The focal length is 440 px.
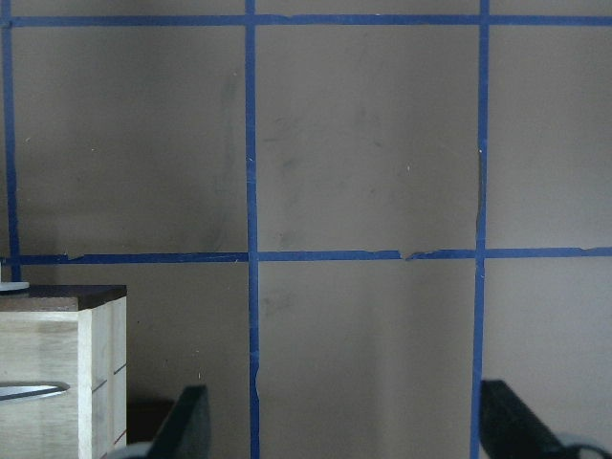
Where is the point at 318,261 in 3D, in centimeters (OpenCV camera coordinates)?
(1.2, 3.1, 46.2)

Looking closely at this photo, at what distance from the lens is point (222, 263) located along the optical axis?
18.09 inches

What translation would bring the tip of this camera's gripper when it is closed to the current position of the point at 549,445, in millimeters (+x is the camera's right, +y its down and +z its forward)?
(47, -5, -52)

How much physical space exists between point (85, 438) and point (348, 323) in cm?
26.1

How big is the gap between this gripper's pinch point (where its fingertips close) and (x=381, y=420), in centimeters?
35.4

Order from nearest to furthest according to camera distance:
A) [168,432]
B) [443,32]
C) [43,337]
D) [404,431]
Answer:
[168,432]
[43,337]
[443,32]
[404,431]

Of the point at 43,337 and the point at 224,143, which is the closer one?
the point at 43,337

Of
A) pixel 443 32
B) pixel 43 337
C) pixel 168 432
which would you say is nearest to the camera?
pixel 168 432

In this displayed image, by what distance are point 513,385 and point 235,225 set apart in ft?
1.126

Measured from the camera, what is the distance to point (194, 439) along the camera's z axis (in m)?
0.128

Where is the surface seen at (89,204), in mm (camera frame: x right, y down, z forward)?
(-221, -28, 451)

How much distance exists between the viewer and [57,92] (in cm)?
44.2

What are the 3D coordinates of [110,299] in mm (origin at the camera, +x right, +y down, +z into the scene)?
(-144, 50, 324)

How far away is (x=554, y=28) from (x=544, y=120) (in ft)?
0.308

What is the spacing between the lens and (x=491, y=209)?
1.520 feet

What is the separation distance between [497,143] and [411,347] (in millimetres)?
231

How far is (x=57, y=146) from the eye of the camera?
17.56 inches

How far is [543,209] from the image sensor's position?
18.30 inches

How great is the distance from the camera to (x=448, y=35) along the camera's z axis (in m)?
0.449

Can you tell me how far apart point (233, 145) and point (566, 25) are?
36.1cm

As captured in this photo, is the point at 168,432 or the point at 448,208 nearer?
the point at 168,432

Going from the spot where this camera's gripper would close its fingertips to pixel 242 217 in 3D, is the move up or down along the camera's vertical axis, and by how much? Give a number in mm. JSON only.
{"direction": "up", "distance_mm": 72}

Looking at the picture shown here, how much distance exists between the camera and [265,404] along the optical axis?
0.472m

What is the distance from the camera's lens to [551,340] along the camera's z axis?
1.560 ft

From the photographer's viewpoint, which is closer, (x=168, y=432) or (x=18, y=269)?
(x=168, y=432)

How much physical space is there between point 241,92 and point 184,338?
261mm

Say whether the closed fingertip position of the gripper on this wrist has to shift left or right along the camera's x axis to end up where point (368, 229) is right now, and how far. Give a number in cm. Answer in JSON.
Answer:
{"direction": "right", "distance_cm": 5.2}
